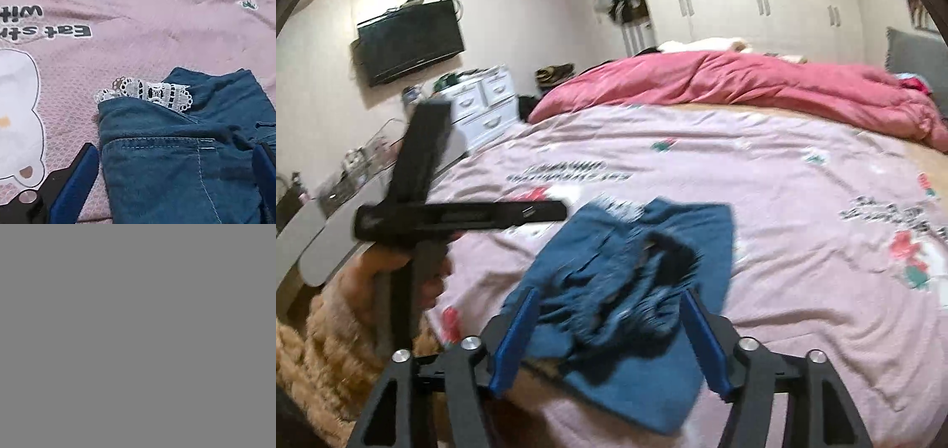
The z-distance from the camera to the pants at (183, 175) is 154 mm.
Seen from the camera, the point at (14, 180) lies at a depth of 153 mm.
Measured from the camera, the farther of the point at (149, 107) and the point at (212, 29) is the point at (212, 29).
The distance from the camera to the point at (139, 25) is 298 mm.
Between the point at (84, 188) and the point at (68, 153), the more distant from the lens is the point at (68, 153).
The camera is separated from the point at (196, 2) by 377 mm.
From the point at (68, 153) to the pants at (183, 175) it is 83 mm.
